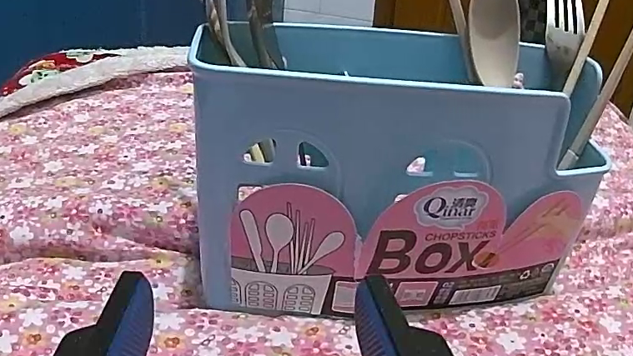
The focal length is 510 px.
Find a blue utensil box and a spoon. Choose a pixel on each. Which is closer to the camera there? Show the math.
Blue utensil box: at (421, 177), depth ~ 18.7 cm
Spoon: at (495, 12), depth ~ 21.3 cm
Compare the depths: 18.7 < 21.3
Closer to the camera: blue utensil box
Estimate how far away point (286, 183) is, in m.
0.192
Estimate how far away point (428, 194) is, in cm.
18.3
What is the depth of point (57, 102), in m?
0.396
